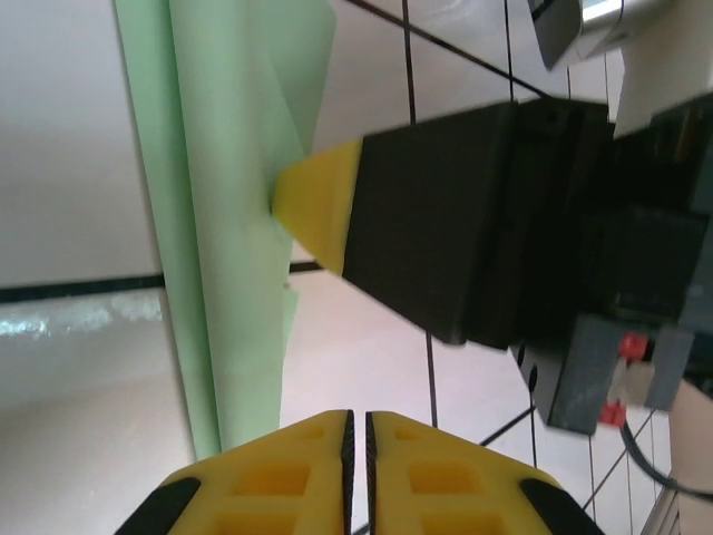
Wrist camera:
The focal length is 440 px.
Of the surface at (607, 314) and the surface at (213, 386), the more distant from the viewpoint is the surface at (213, 386).
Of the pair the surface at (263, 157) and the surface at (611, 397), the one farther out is the surface at (263, 157).
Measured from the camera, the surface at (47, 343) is 3.8 in away.
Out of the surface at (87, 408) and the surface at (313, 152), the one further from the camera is the surface at (313, 152).
